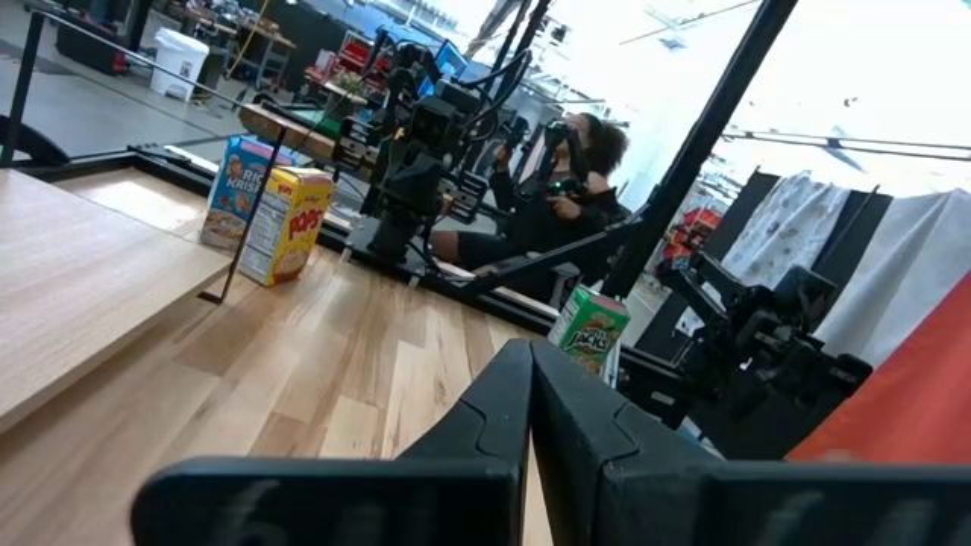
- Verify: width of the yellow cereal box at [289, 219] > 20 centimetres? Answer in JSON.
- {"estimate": false}
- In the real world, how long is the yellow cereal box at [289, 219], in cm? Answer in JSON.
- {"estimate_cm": 13.4}
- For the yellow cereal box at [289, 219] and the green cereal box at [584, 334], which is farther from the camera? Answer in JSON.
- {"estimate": "green cereal box"}
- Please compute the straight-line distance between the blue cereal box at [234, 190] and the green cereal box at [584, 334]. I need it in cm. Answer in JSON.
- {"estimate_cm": 47.2}
